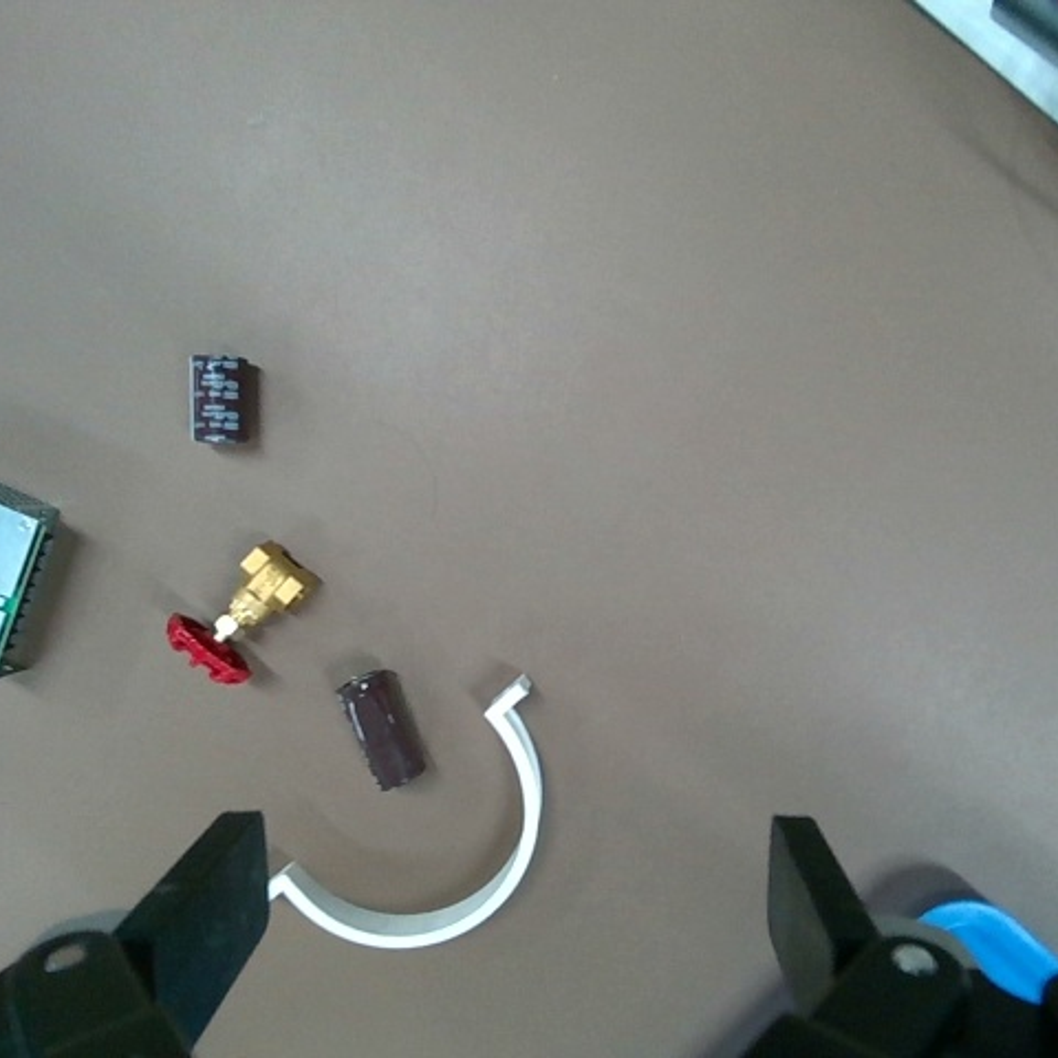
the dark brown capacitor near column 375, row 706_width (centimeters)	3.1
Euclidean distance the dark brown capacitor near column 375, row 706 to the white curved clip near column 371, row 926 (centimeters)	12.9
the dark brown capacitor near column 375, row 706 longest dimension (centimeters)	6.3
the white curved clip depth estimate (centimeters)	48.0
